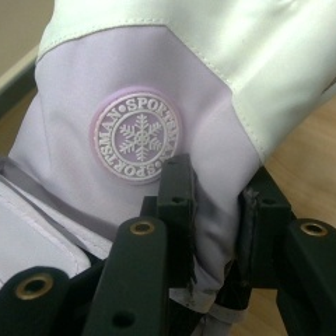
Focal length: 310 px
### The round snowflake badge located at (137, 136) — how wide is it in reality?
2.4 cm

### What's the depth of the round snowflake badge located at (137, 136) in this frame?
9.1 cm

